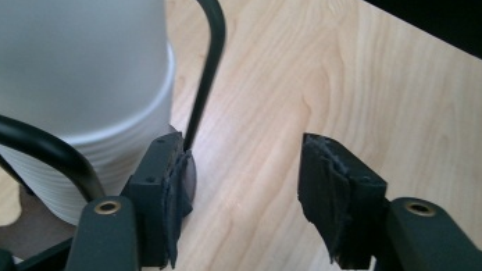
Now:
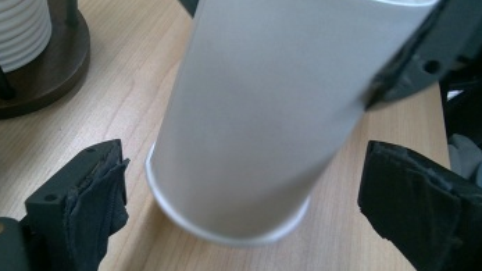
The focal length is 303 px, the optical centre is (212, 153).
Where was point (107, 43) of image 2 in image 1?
[210, 176]
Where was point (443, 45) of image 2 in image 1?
moved
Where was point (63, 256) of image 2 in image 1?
on the gripper
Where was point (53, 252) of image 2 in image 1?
on the gripper
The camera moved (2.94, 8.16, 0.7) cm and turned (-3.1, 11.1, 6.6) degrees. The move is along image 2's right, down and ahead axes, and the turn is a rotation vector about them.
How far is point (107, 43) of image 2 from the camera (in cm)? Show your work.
In image 1: (210, 176)
Lens distortion: small
Without the rotation = (210, 176) rotated by (3.1, -11.1, -6.6) degrees = (152, 163)
Parallax in y = 163 − 43 = 120 px
Pixels from centre = 163 − 153 = 10 px
Depth = (focal length × move down − pixels from centre × move ahead) ÷ parallax = (303 × 8.16 − 10 × 0.7) ÷ 120 = (2472.48 − 7) ÷ 120 = 2465.48 ÷ 120 = 20.5 cm
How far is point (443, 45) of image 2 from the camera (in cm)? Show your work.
In image 1: it moved, so can't triangulate
Depth ≈ 6.6 cm
